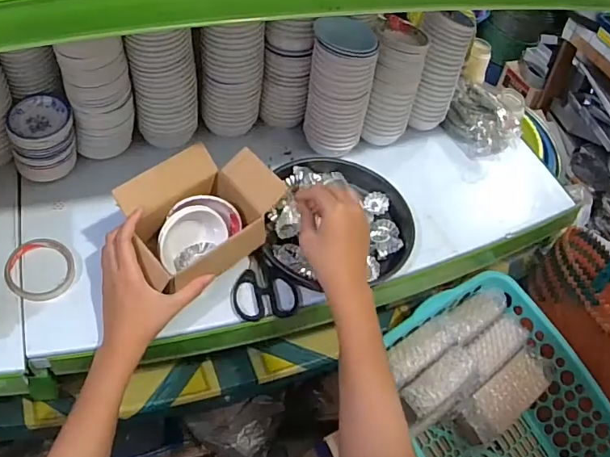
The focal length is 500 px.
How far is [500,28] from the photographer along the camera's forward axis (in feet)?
9.320

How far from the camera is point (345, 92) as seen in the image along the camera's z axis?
68.1cm

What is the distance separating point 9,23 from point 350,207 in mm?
360

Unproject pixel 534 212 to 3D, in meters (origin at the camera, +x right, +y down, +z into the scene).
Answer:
(0.391, -0.008, 0.774)

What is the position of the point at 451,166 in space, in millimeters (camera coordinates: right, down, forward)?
(249, -93, 803)

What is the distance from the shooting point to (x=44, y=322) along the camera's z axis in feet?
1.656

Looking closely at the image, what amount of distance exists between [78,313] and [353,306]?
0.306 meters

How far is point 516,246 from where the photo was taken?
2.723 feet

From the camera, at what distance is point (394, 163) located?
774 millimetres

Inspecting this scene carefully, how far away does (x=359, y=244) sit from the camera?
20.18 inches

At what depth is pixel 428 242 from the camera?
2.245 feet

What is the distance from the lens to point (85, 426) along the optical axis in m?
0.417

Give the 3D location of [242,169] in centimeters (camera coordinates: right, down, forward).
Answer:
(-7.3, -6.9, 57.0)

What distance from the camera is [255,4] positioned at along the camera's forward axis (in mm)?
363
